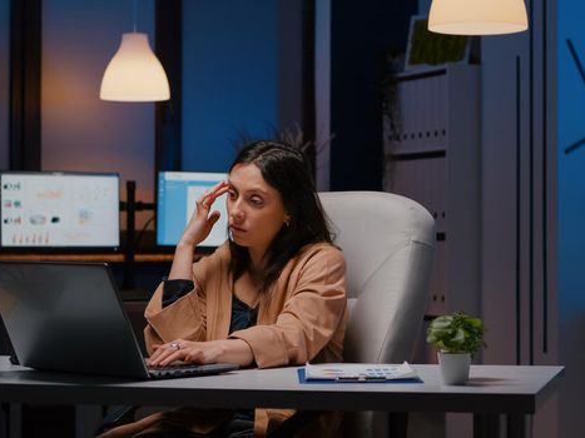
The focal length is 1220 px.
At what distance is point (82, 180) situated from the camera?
5404 mm

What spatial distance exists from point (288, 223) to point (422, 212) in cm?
32

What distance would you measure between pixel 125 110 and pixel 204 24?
0.64 metres

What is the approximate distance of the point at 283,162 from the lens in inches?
107

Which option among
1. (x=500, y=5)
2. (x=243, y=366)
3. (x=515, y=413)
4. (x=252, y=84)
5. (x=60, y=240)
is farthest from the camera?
(x=252, y=84)

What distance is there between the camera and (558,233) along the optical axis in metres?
5.29

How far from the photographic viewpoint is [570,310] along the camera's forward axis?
5.31 m

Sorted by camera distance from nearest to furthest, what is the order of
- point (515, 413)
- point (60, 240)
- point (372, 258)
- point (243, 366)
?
1. point (515, 413)
2. point (243, 366)
3. point (372, 258)
4. point (60, 240)

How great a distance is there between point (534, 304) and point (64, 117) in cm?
253

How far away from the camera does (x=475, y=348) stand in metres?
2.10

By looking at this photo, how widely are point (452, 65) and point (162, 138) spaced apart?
5.28 feet

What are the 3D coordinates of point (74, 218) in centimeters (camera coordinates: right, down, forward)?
(-96, 0, 538)

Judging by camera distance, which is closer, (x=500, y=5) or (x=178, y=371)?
(x=178, y=371)

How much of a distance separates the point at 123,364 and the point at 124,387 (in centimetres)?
8

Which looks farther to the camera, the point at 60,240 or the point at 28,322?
the point at 60,240

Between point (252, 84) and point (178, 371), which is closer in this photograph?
point (178, 371)

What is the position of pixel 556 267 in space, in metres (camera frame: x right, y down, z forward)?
(1.14, 0.21, 5.28)

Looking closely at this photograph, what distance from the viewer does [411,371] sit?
2134mm

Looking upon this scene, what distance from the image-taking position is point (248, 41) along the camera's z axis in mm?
6599

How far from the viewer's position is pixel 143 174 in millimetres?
6379

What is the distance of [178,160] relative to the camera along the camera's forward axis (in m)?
6.41

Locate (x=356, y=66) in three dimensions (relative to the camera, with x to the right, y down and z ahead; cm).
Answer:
(33, -79, 636)

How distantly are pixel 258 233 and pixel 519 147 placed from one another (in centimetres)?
303
